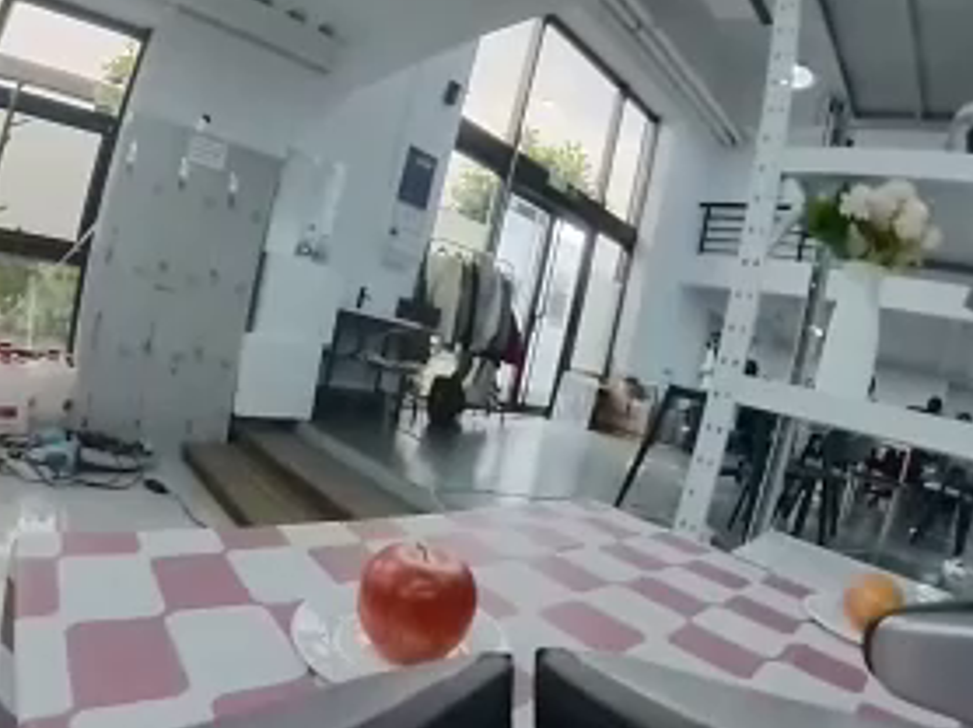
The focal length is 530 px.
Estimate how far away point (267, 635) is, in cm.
32.1
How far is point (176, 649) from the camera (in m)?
0.275
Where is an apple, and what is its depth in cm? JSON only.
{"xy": [418, 596], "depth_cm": 32.0}
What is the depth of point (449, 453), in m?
3.291
